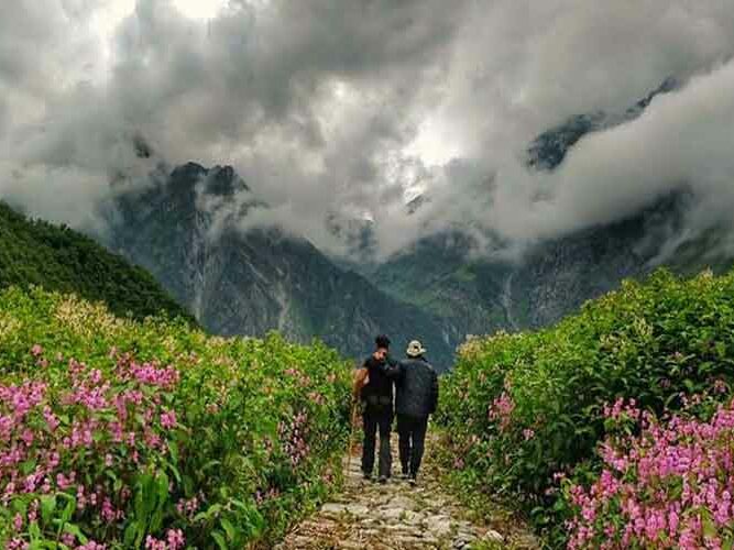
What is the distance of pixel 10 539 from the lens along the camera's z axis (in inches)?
154

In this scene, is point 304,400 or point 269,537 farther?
point 304,400

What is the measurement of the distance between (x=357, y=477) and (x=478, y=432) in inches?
122

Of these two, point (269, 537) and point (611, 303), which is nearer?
point (269, 537)

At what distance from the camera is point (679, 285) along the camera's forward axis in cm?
1210

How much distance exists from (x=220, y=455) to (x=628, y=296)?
9.72 metres

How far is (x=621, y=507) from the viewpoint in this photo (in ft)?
19.2

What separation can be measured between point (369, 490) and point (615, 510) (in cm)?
823

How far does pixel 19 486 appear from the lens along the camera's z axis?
4.61m

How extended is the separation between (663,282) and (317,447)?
7.25m

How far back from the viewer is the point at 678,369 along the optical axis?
8726 mm

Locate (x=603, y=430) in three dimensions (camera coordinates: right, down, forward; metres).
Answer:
(3.07, 2.02, 9.19)

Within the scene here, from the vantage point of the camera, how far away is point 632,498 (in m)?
5.50

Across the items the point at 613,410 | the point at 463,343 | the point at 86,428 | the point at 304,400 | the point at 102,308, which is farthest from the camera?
the point at 463,343

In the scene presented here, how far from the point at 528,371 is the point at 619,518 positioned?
295 inches

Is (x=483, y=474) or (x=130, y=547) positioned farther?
(x=483, y=474)

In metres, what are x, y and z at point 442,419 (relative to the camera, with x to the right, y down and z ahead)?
(2.98, 5.68, 27.71)

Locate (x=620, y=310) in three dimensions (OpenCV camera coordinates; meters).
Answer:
(4.20, 0.60, 11.74)

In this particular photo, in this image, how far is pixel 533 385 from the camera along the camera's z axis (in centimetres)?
1128

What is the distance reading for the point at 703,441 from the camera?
20.0ft

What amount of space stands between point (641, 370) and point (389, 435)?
21.3ft

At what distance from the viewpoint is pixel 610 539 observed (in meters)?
5.68

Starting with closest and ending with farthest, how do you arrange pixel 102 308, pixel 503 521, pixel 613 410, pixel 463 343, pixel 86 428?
pixel 86 428
pixel 613 410
pixel 503 521
pixel 102 308
pixel 463 343
